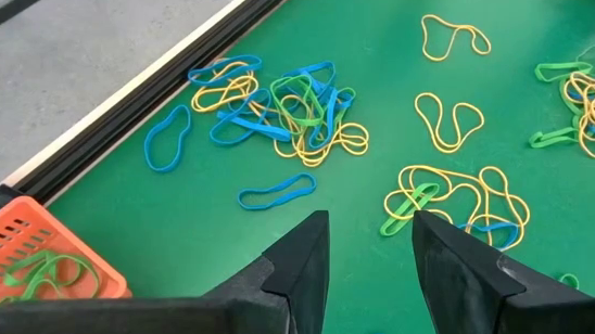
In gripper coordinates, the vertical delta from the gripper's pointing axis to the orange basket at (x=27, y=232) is eighty-nine millimetres down.
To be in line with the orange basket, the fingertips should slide two hundred fifty-nine millimetres to the left.
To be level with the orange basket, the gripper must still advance one hundred forty-six millimetres.
